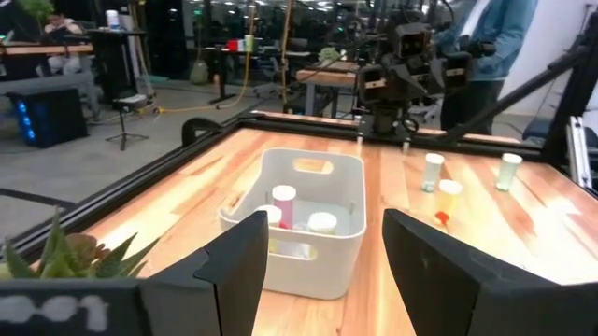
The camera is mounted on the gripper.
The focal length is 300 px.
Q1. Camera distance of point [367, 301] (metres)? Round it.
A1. 0.30 metres, roughly.

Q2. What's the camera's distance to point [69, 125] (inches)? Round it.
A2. 130 inches from the camera.

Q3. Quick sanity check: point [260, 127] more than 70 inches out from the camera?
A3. Nope.

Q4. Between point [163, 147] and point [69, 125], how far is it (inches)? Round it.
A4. I get 42 inches.

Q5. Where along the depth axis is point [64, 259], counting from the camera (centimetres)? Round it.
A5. Maybe 17 centimetres.

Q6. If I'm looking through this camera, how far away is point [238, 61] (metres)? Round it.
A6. 4.83 metres, roughly.

